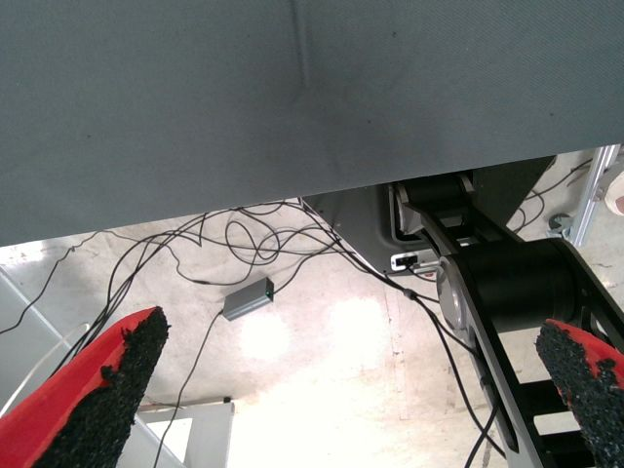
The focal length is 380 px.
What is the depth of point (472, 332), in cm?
47.0
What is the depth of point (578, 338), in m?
0.083
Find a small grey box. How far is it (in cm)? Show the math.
Location: (256, 294)
Edge pixels: (224, 310), (273, 287)
Apparent size = sqrt((273 - 224)**2 + (310 - 287)**2) = 54 px
Physical size ~ 19.4 cm
Depth = focal length * physical size / apparent size = 380 * 19.4 / 54 = 136.5 cm
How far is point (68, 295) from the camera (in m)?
1.372
